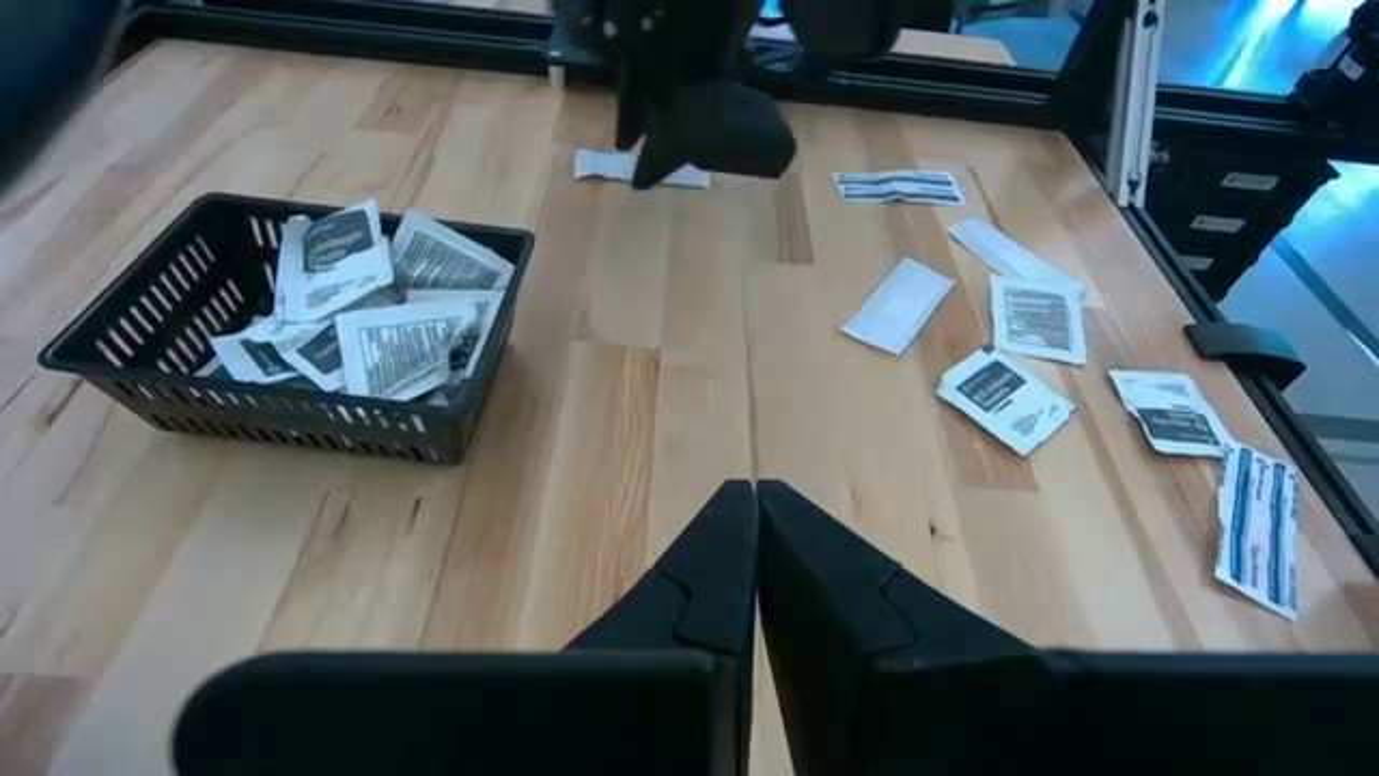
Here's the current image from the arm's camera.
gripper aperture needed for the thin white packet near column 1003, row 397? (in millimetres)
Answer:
About 56 millimetres across.
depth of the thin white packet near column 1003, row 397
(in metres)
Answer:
It's roughly 0.351 metres from the lens.
